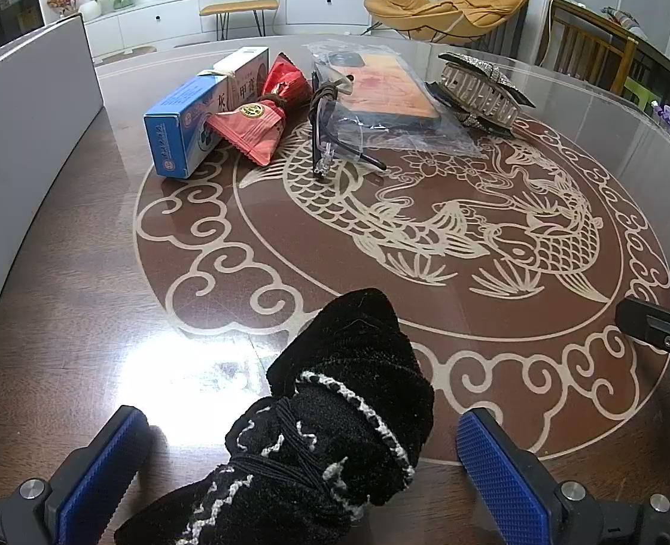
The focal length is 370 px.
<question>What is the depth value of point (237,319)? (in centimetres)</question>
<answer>I'd estimate 13.0 centimetres.</answer>
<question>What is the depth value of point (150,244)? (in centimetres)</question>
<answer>I'd estimate 15.3 centimetres.</answer>
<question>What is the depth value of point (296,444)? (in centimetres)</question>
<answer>I'd estimate 6.9 centimetres.</answer>
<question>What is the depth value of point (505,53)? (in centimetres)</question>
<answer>I'd estimate 196.0 centimetres.</answer>
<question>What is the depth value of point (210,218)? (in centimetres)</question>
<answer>I'd estimate 16.5 centimetres.</answer>
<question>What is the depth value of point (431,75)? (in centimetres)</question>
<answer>I'd estimate 35.2 centimetres.</answer>
